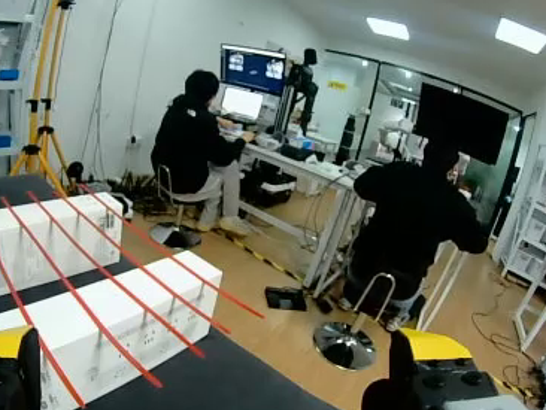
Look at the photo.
- closer one? the surface at <237, 55> / the surface at <48, 194>
- The surface at <48, 194>
- Depth check: is the surface at <275, 108> in front of the surface at <200, 248> from the camera's point of view? Yes or no?
- No
- What is the direct line distance between the surface at <200, 248> and the surface at <260, 30>?
- 3.21 meters
- Is the camera closer to the surface at <260, 30> than to the surface at <281, 55>? Yes or no?
- No
- Say the depth of the surface at <327, 346>.
- 1.51 meters
